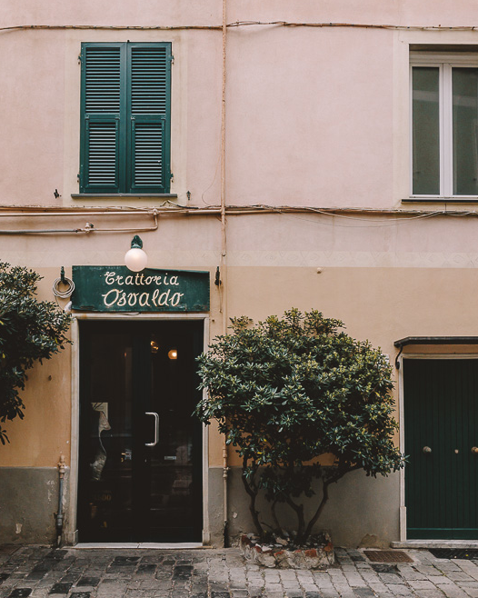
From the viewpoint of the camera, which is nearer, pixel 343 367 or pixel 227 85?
pixel 343 367

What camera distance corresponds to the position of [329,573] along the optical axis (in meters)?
5.82

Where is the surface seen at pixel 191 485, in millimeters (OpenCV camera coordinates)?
(-577, 2260, 6802)

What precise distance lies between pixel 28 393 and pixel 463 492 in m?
5.36

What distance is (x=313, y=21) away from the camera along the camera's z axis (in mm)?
6826

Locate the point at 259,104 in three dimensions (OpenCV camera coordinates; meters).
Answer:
(0.25, -2.39, 6.82)

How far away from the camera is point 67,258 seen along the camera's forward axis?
267 inches

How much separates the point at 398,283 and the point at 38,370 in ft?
14.6

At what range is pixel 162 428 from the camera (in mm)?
6851

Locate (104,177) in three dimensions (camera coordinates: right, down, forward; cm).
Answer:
(-165, -149, 687)

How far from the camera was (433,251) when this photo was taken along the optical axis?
22.2ft

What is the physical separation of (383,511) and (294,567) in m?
1.40

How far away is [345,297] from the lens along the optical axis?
673 cm

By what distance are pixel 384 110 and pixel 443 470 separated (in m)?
4.45

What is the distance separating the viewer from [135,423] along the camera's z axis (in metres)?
6.85

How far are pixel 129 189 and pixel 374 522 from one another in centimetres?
497

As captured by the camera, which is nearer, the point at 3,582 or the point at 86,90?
the point at 3,582

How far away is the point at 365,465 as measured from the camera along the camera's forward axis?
18.6 feet

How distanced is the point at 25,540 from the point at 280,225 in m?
4.76

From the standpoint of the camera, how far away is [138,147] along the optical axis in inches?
271

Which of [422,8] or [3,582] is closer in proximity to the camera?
[3,582]
